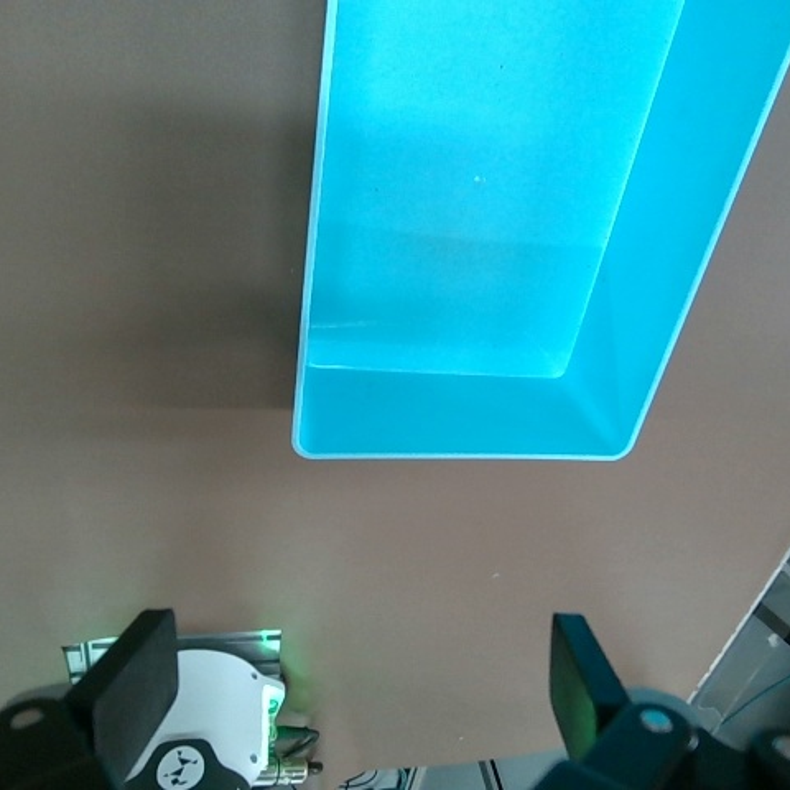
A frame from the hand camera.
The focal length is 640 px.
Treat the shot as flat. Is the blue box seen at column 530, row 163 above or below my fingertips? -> The blue box seen at column 530, row 163 appears above the fingertips in the shot.
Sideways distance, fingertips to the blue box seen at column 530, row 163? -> Looks like 9.4 centimeters to the right.
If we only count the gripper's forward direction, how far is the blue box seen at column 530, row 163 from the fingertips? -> 29.3 centimeters forward.
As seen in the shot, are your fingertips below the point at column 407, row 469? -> Yes.
